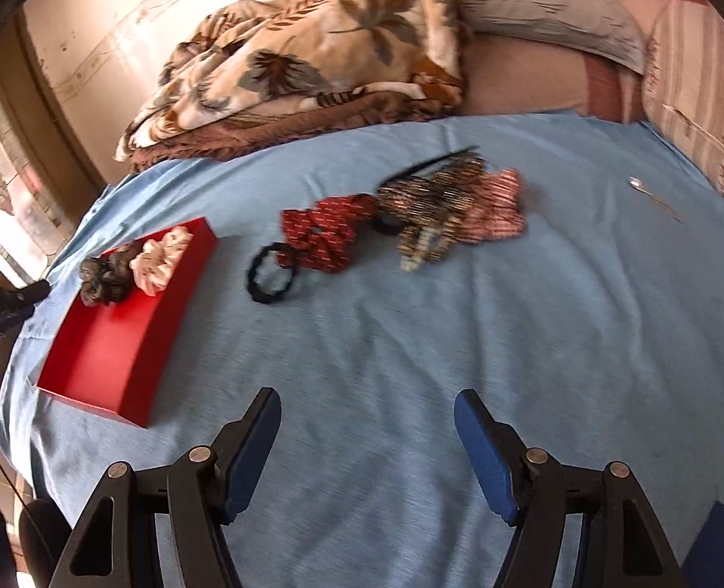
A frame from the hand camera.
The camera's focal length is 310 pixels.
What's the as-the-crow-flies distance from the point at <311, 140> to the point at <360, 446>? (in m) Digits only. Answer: 0.480
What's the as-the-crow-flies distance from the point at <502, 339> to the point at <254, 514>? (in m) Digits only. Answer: 0.195
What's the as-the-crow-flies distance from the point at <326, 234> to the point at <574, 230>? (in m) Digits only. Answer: 0.226
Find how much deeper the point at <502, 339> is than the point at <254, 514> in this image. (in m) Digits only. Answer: 0.046
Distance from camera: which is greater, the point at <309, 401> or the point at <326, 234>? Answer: point at <326, 234>
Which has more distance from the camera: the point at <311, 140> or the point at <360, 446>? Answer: point at <311, 140>
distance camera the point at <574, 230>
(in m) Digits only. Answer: 0.229
